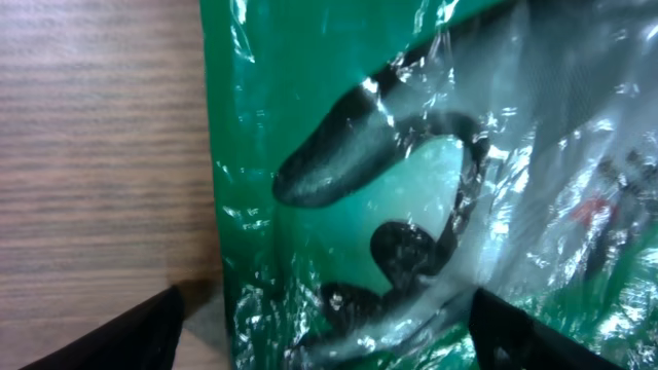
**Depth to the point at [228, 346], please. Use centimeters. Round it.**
About 11 centimetres.

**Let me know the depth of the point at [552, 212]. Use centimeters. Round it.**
About 9 centimetres.

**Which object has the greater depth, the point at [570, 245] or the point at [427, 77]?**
The point at [570, 245].

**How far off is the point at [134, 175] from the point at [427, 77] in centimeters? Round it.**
About 7 centimetres.

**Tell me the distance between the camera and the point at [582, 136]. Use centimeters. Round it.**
About 9 centimetres.

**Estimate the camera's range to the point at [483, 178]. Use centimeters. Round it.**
About 9 centimetres.

